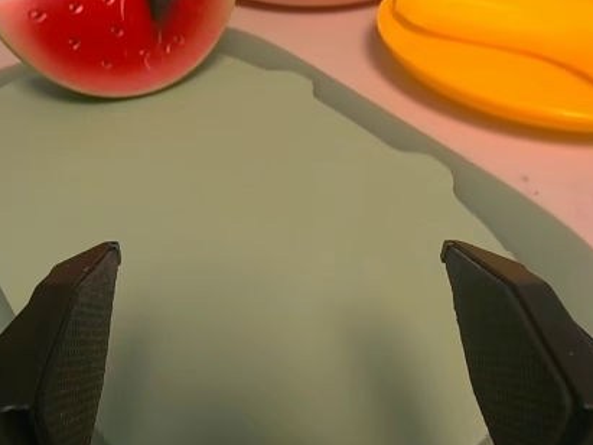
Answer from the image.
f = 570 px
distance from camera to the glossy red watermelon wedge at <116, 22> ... 249 mm
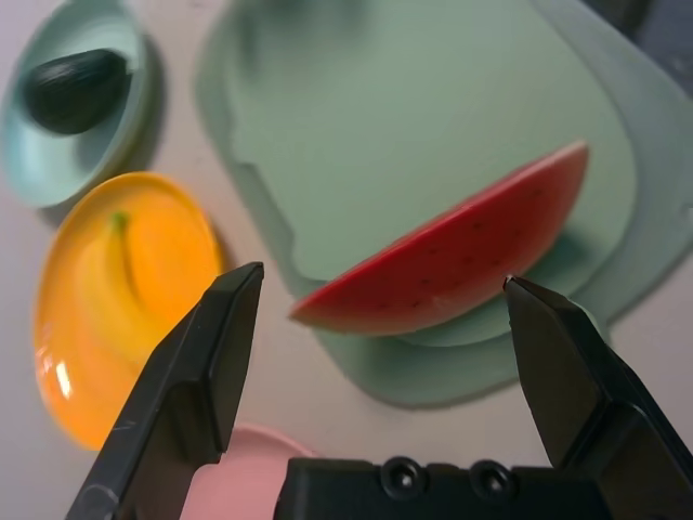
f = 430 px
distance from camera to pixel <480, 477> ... 60 mm
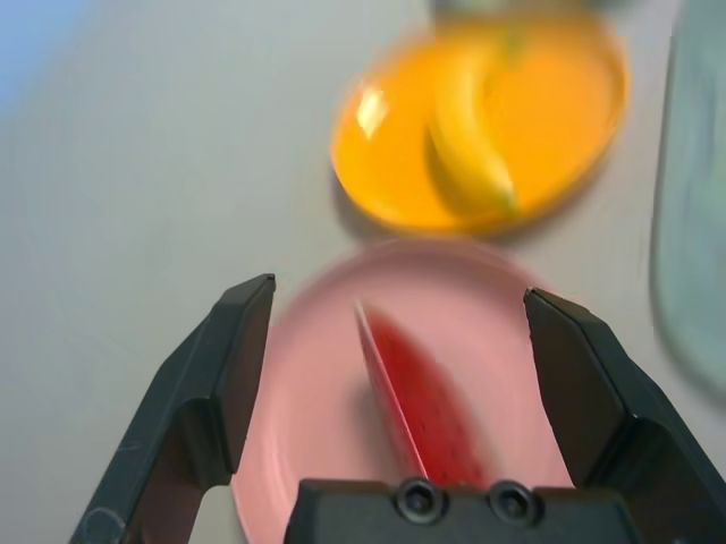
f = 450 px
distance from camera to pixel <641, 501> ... 80 mm
